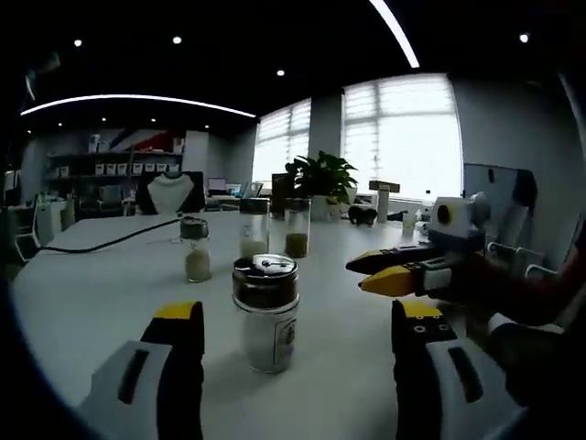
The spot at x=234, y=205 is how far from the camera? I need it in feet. 8.8 feet.
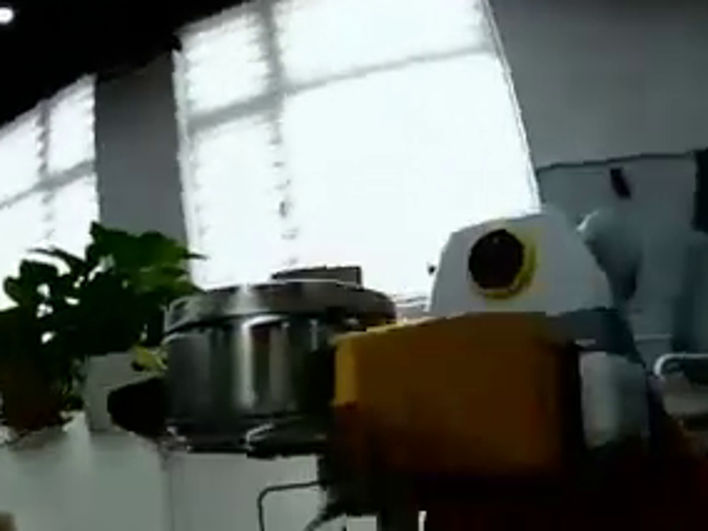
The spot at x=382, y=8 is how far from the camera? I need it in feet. 8.0 feet.
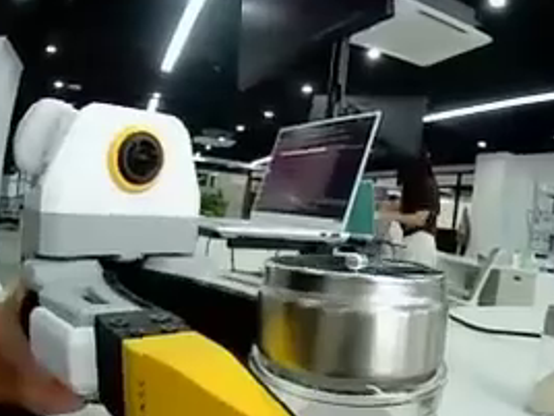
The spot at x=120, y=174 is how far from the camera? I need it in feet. 0.5 feet.
